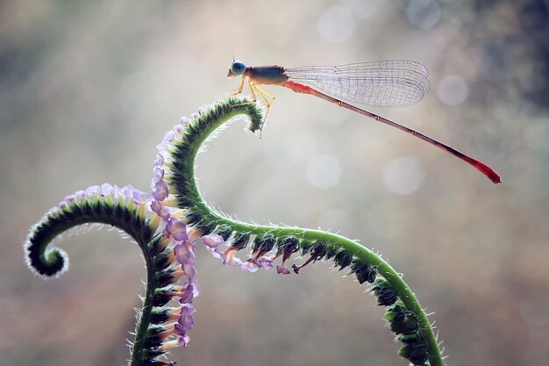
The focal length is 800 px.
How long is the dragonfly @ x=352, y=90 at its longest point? 3.3 centimetres
